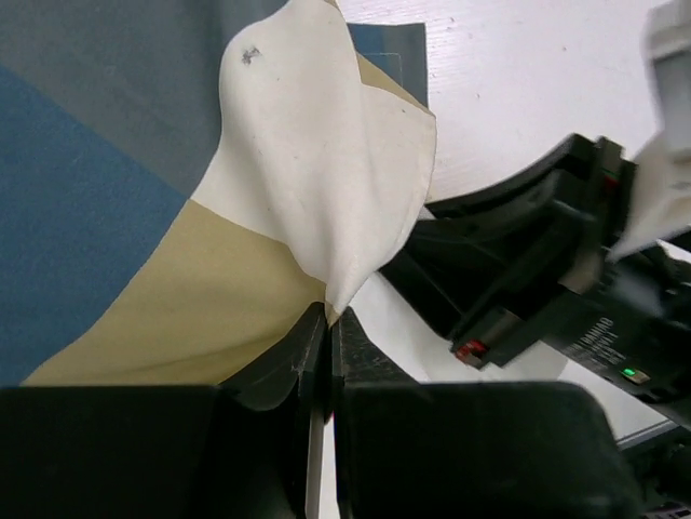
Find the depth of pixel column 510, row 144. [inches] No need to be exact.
13 in
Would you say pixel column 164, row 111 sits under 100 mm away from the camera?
nope
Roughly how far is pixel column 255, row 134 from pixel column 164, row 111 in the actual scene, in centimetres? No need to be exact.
7 cm
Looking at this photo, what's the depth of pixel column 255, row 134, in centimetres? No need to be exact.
21 cm
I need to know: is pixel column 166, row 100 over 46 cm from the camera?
nope
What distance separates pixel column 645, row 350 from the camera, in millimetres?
164 mm
